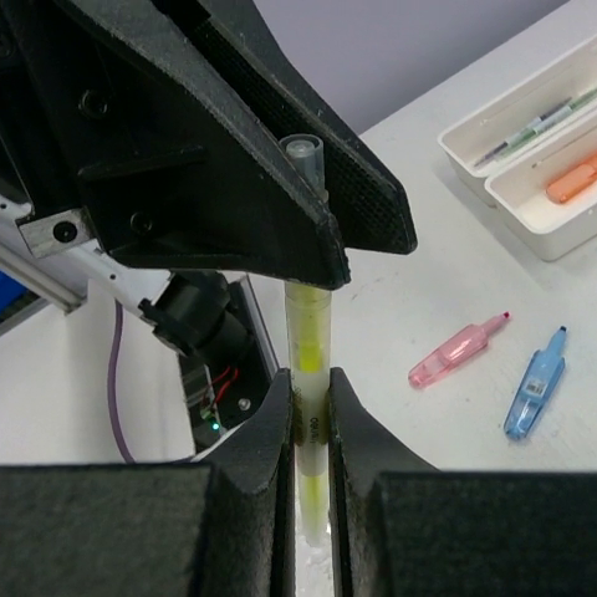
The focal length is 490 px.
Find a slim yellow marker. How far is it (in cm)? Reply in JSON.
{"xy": [307, 305], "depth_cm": 10.6}
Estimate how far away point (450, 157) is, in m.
0.55
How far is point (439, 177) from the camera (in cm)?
61.4
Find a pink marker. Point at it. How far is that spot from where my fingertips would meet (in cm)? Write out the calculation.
Where the fingertips would meet: pixel (314, 365), depth: about 14.9 cm
Pink marker: pixel (472, 341), depth: about 46.9 cm
Ahead = object depth - fingertip depth = 46.9 - 14.9 = 32.0 cm
Right of the fingertips: about 14.8 cm
Down from the fingertips: about 1.6 cm
Distance = sqrt(ahead^2 + right^2 + down^2) = sqrt(32.0^2 + 14.8^2 + 1.6^2) = 35.3 cm
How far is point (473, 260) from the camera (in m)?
0.53
